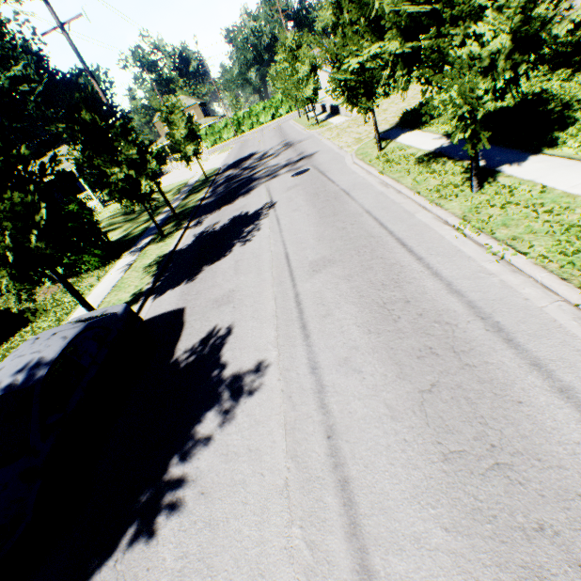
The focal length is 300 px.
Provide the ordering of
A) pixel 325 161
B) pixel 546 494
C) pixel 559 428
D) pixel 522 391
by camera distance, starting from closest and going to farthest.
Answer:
pixel 546 494
pixel 559 428
pixel 522 391
pixel 325 161

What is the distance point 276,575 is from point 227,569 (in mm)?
570

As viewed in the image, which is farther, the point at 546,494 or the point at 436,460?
the point at 436,460

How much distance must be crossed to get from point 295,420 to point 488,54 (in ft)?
22.5

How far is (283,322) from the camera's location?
20.4 feet

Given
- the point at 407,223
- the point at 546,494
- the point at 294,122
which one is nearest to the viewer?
the point at 546,494

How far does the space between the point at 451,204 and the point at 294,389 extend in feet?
19.7

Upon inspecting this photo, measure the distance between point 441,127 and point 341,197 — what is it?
6426 mm

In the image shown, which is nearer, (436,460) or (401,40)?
(436,460)

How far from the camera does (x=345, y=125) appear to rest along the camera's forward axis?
22625 millimetres

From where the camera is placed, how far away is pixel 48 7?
12.3 metres

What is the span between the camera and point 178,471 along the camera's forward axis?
14.2 feet

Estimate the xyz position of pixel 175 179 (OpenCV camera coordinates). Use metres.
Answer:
(-12.93, -12.52, 33.94)

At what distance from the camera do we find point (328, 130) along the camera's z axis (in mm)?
23865

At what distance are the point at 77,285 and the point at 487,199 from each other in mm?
16045

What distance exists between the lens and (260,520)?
11.2 ft

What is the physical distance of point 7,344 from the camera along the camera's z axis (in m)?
10.7

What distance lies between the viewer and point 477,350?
4162 mm

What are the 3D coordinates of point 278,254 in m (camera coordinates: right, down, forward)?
(-0.34, -1.08, 8.94)

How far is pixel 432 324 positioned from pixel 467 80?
4.22 metres

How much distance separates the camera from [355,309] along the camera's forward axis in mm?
5732

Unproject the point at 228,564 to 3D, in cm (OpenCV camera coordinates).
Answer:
(-66, 293, 320)

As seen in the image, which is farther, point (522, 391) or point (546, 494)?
point (522, 391)
